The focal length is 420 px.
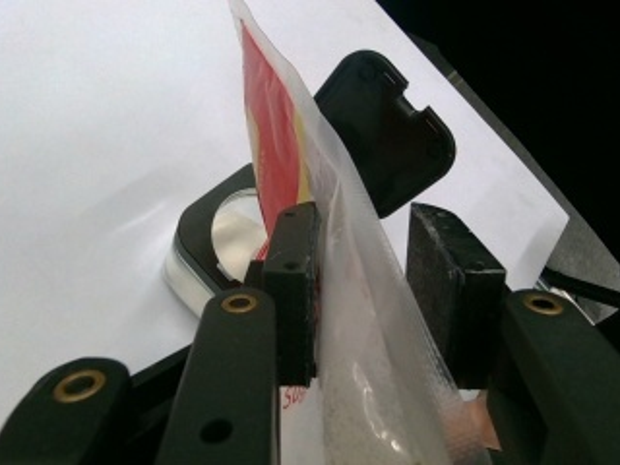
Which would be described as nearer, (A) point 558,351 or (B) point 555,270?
(A) point 558,351

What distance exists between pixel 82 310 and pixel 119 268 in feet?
0.104

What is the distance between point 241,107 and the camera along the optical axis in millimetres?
334

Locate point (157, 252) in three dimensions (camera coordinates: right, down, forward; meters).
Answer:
(-0.098, 0.013, 0.274)

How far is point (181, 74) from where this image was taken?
0.323 m

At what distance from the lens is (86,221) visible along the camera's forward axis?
0.263 m

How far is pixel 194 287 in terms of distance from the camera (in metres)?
0.226

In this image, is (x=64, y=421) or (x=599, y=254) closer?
(x=64, y=421)

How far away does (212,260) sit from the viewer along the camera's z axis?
0.204 m

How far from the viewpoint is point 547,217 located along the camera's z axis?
0.433 meters

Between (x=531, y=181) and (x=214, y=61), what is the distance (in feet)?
1.122

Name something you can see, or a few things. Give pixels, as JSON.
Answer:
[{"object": "pouch", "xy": [351, 291]}]

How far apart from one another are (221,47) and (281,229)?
29.8cm

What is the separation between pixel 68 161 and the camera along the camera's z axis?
0.271 meters

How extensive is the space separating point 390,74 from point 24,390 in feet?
0.808

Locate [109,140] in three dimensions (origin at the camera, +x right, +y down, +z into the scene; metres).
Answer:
(-0.135, -0.062, 0.285)

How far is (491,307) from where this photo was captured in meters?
0.079

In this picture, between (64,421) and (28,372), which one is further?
(28,372)
